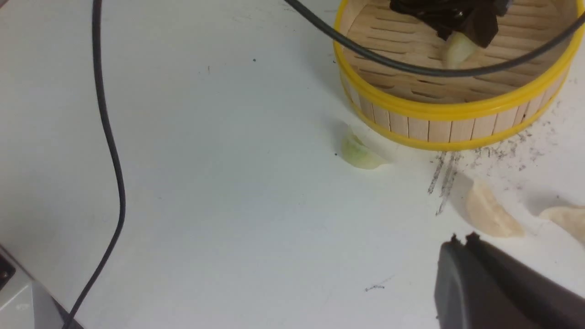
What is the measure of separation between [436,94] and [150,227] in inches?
12.78

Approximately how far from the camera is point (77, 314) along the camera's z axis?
0.425 m

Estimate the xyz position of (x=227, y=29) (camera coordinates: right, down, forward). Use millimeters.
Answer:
(-99, -193, 562)

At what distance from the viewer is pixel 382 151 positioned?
1.376ft

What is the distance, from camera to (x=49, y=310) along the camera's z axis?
0.436m

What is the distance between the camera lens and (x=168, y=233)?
44.0cm

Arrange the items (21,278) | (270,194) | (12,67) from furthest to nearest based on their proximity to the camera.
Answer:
(12,67) > (21,278) > (270,194)

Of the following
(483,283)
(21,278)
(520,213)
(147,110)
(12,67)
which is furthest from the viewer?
(12,67)

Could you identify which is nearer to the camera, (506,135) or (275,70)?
(506,135)

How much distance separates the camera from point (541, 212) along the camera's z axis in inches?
13.61

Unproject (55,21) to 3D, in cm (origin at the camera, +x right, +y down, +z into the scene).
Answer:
(-40.3, -24.8, 68.4)

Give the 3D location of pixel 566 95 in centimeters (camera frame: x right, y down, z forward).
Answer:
(25.1, -7.3, 39.4)

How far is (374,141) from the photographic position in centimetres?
42.7

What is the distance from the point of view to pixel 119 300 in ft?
1.379

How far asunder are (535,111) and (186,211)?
354mm

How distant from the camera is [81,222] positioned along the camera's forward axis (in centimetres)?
47.8

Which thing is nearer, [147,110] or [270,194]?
[270,194]

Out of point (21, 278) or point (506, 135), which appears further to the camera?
point (21, 278)

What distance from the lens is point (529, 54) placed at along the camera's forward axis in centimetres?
37.8

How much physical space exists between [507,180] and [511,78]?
0.303ft

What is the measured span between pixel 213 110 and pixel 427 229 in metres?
0.285

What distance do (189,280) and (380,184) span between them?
0.210 meters

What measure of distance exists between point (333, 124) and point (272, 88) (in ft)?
0.318
